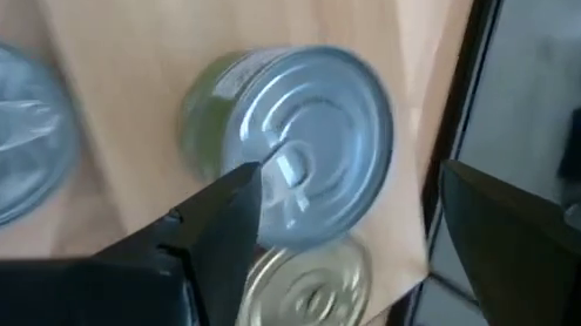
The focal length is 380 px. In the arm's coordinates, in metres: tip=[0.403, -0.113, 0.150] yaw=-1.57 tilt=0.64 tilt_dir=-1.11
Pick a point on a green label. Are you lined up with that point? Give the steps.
Green label: at (207, 120)
Where the gripper would land, going straight down: (265, 154)
Offset right in the picture ≈ -0.009 m
Offset up in the picture ≈ 0.011 m
Picture right, in the arm's axes = (cos(yaw), sin(yaw)) = (cos(-1.57), sin(-1.57)) = (0.001, -1.000)
Picture up, in the arm's axes = (-sin(yaw), cos(yaw)) = (1.000, 0.001)
Move = offset right · picture right + offset up · picture up = -0.009 · (0.001, -1.000) + 0.011 · (1.000, 0.001) = (0.011, 0.009) m
Target = tip + move = (0.403, -0.113) + (0.011, 0.009) = (0.414, -0.104) m
Distance to move = √(0.011² + 0.009²) = 0.014 m
Lined up (within 0.02 m)? 0.014 < 0.02, so yes
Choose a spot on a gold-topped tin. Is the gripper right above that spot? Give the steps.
Gold-topped tin: at (312, 287)
Where the gripper would land, going straight down: (265, 154)
Offset right in the picture ≈ 0.046 m
Offset up in the picture ≈ -0.084 m
Picture right, in the arm's axes = (cos(yaw), sin(yaw)) = (cos(-1.57), sin(-1.57)) = (0.001, -1.000)
Picture up, in the arm's axes = (-sin(yaw), cos(yaw)) = (1.000, 0.001)
Move = offset right · picture right + offset up · picture up = 0.046 · (0.001, -1.000) + (-0.084) · (1.000, 0.001) = (-0.084, -0.046) m
Target = tip + move = (0.403, -0.113) + (-0.084, -0.046) = (0.319, -0.159) m
Distance to move = √((-0.084)² + (-0.046)²) = 0.096 m
Lined up (within 0.02 m)? 0.096 ≥ 0.02, so no
